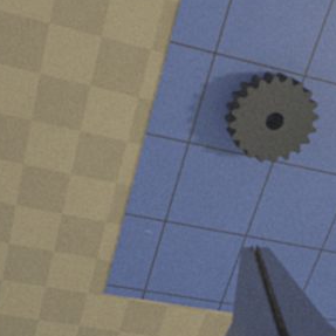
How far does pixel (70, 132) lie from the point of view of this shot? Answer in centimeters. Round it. About 18 cm.
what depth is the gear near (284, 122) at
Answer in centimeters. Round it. About 17 cm.
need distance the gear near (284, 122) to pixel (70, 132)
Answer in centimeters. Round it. About 10 cm.
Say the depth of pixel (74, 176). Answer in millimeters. About 188 mm.
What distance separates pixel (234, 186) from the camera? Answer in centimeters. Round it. About 20 cm.
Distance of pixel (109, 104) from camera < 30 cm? Yep.
